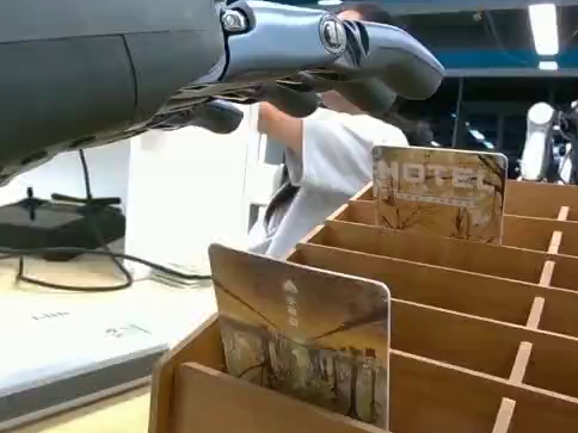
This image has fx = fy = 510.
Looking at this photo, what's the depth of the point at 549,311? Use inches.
6 in

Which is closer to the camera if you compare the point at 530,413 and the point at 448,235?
The point at 530,413

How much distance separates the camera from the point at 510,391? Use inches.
5 in

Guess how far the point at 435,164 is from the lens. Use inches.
7 in

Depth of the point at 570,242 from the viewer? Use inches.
7 in

